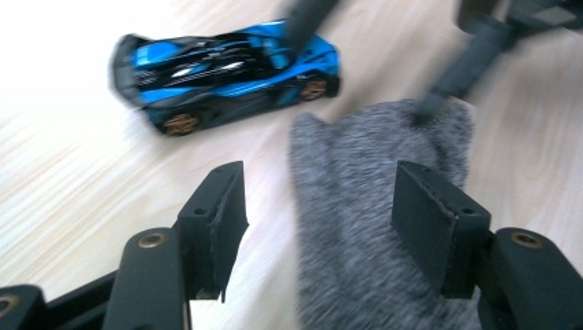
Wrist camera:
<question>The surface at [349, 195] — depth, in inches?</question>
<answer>6.9</answer>
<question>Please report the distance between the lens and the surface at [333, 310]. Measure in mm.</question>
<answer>134</answer>
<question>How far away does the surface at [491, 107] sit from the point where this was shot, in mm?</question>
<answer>227</answer>
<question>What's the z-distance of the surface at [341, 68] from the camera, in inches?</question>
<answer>9.5</answer>
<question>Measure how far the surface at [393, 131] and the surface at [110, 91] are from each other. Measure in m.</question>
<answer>0.200</answer>
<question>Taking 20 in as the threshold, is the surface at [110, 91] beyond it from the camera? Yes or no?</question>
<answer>no</answer>
